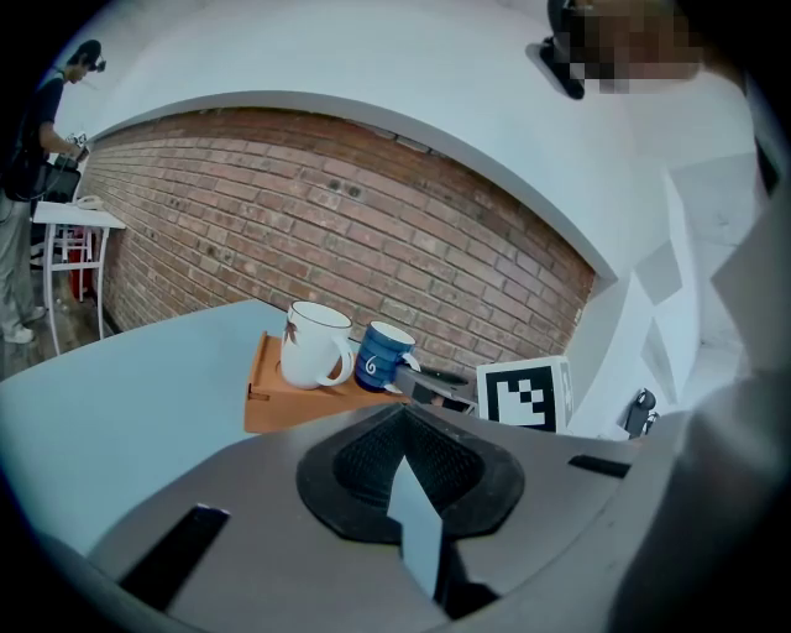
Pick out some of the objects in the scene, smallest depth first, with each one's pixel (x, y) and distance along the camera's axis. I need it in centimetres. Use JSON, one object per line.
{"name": "orange wooden tray", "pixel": [271, 403], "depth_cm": 16.9}
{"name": "white mug", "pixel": [315, 334], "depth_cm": 17.9}
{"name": "blue mug", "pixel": [383, 346], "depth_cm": 23.5}

